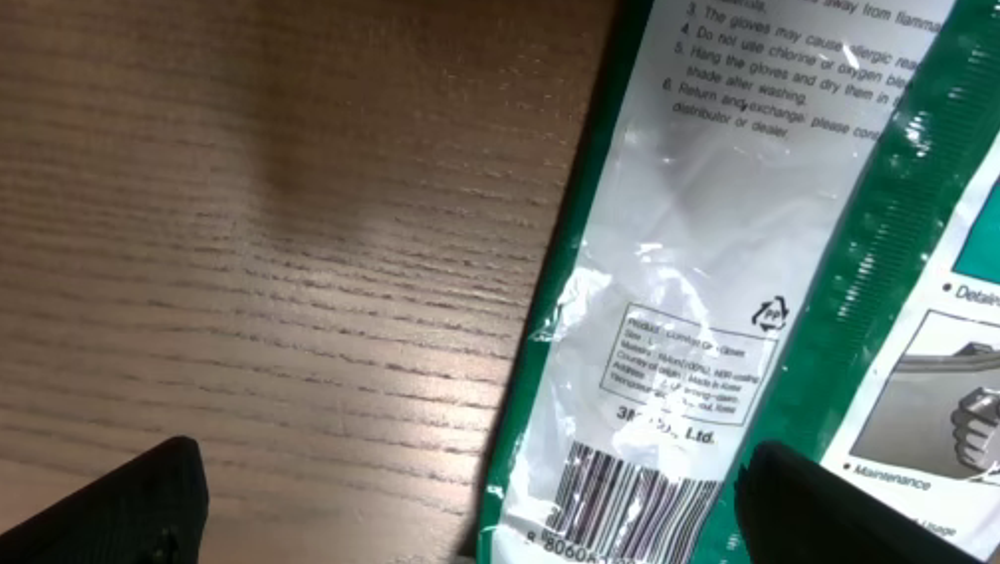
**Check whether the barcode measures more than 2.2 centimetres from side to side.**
Yes

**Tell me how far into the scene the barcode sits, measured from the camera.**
Roughly 15.2 centimetres

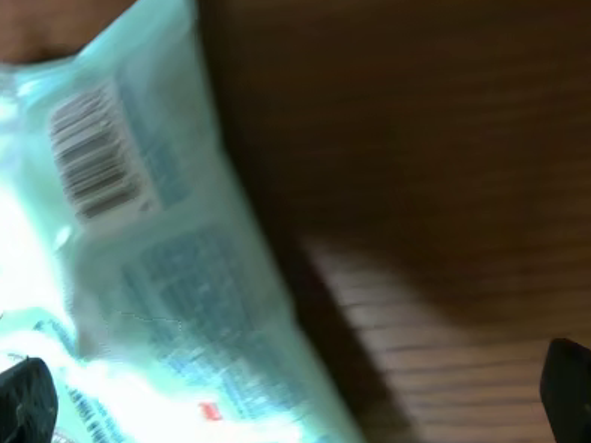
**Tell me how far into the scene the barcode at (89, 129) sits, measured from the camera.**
Roughly 9.1 centimetres

